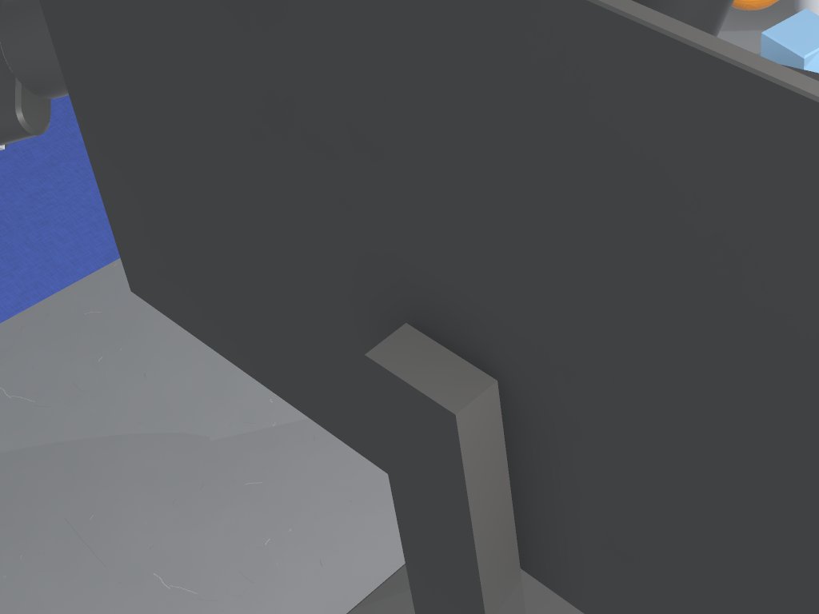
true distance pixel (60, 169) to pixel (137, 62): 1806 mm
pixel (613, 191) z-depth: 590 mm
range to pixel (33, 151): 2611 mm
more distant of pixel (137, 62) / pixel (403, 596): Pixel (403, 596)
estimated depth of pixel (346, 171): 721 mm
